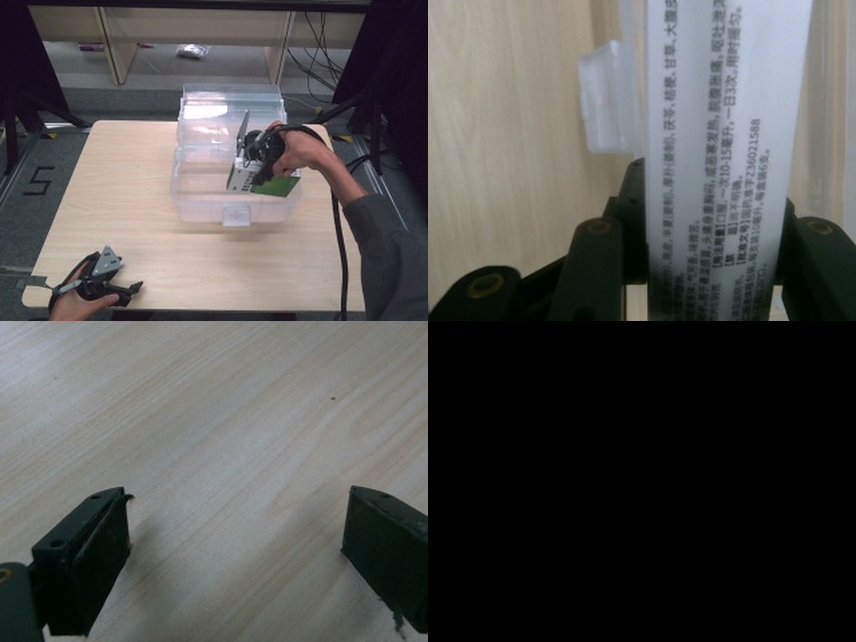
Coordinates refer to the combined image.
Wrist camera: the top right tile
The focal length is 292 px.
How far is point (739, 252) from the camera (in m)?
0.067
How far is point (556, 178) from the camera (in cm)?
27.3
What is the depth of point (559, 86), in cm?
25.8
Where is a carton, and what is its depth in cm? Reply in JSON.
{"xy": [722, 121], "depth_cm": 5.7}
